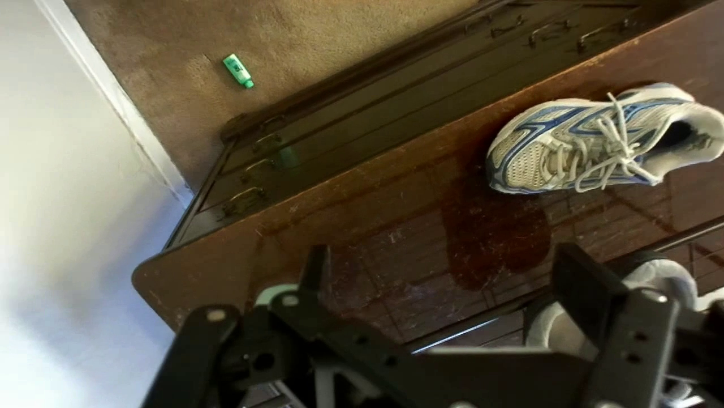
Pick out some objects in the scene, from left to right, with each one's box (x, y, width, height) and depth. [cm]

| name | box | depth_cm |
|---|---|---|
| dark wooden dresser | [133, 0, 591, 344] | 54.1 |
| green bottle | [223, 54, 31, 35] | 116.9 |
| white and blue sneaker | [486, 83, 238, 111] | 47.1 |

